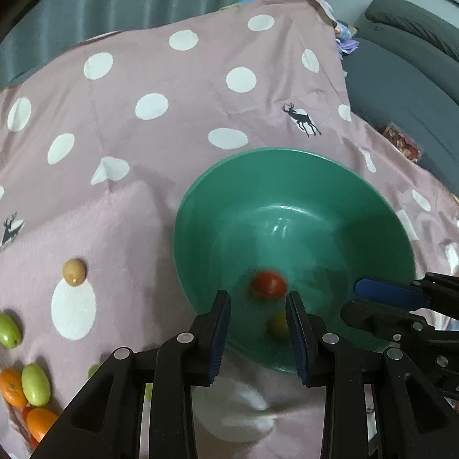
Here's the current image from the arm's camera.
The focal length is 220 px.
The breadth of the red tomato at (x=268, y=286) is about 3.2 cm.
The vector from the brown round fruit at (x=74, y=268) to the red tomato at (x=268, y=286) has a length of 19.7 cm.
From the lens, the red tomato at (x=268, y=286) is about 18.5 cm away.
Between the green bowl at (x=296, y=214) and the brown round fruit at (x=74, y=268), the one that lies farther from the camera is the green bowl.
